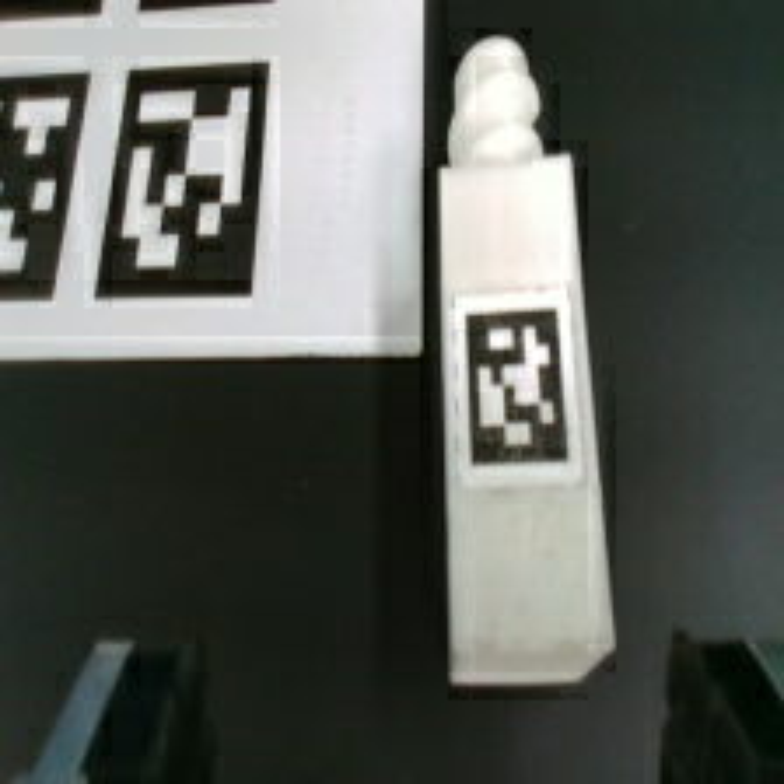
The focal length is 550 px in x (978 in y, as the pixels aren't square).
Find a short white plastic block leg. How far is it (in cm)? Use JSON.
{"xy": [530, 582], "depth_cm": 10.6}
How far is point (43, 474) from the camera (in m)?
0.152
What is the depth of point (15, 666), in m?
0.140
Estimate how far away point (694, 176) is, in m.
0.158
